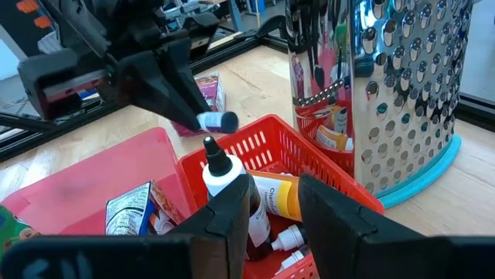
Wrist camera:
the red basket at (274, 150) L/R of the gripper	right
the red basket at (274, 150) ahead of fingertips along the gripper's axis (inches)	6.2
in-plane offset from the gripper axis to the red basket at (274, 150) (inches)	0.7 to the right, then 2.0 down
